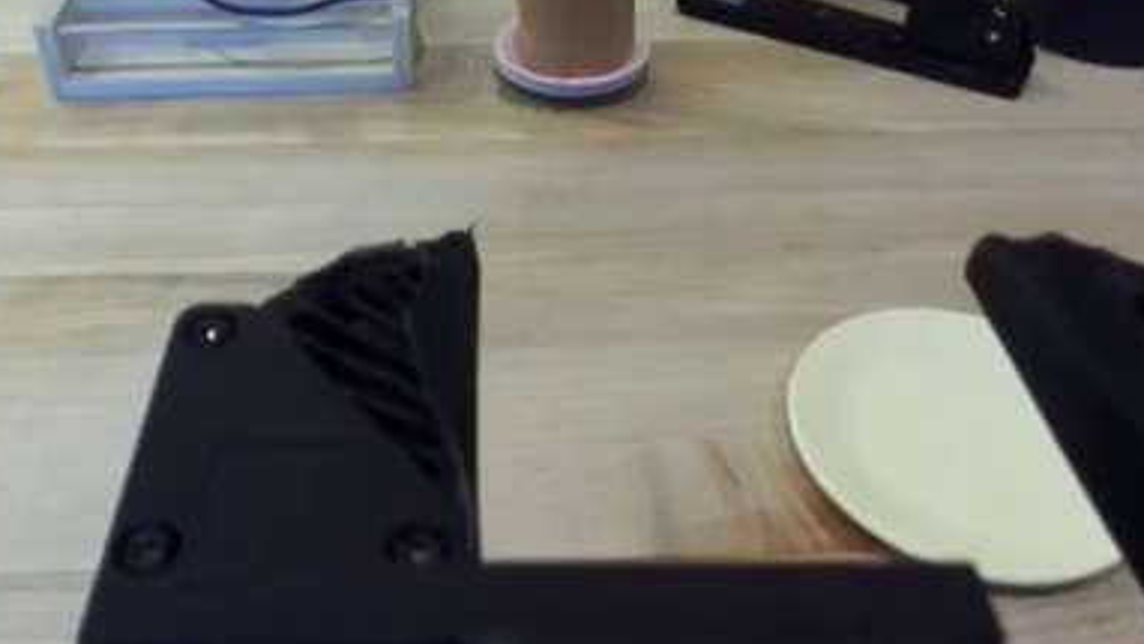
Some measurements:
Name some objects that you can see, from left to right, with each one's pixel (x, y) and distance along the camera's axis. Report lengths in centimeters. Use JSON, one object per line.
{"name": "pink round coaster", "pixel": [510, 67], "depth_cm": 54.3}
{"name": "cream round plate", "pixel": [917, 423], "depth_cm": 37.4}

